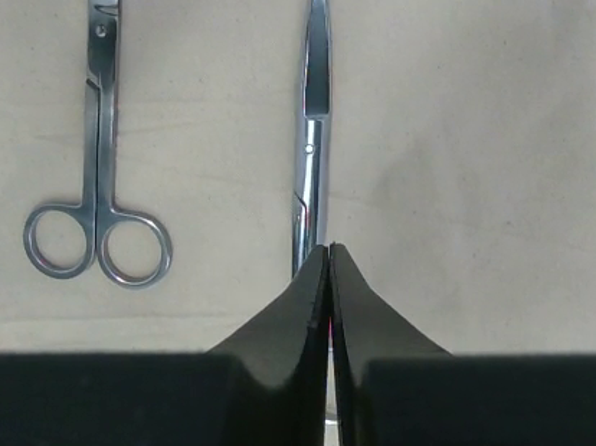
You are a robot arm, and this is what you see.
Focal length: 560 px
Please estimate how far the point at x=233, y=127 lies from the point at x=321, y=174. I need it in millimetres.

~33 millimetres

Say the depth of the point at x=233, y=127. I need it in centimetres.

I'd say 18.6 centimetres.

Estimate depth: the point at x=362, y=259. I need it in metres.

Somewhere near 0.193 metres.

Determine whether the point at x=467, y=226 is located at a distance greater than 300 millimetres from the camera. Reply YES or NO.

NO

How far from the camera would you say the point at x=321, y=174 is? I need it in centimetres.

Maybe 18.6 centimetres.

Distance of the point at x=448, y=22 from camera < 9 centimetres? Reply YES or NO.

NO

